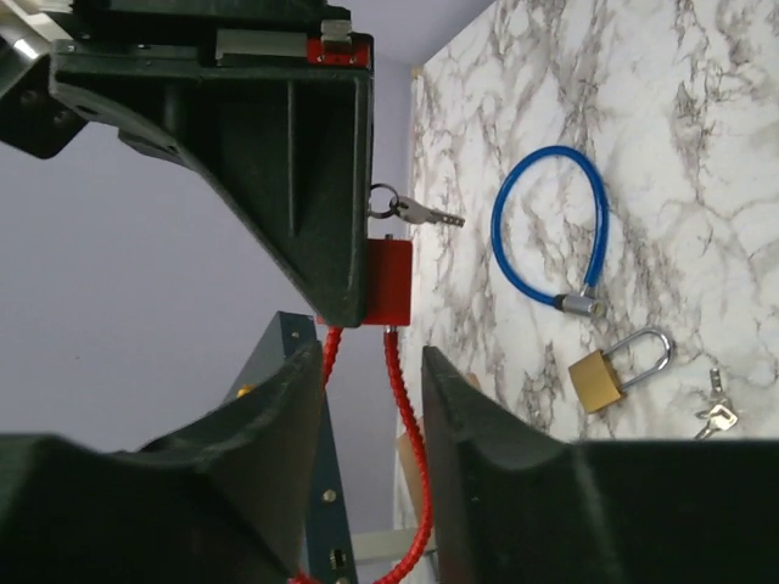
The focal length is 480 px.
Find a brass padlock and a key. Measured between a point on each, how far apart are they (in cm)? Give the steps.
Brass padlock: pixel (599, 388), depth ≈ 50.3 cm
Key: pixel (723, 419), depth ≈ 41.2 cm
Gap across the image ≈ 7.0 cm
Depth gap = 50.3 − 41.2 = 9.1 cm
Total distance = √(gap across the image² + depth gap²) = √(7.0² + 9.1²) = 11.5 cm
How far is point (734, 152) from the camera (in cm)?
43.4
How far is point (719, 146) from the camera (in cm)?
44.5
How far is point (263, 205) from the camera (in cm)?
16.0
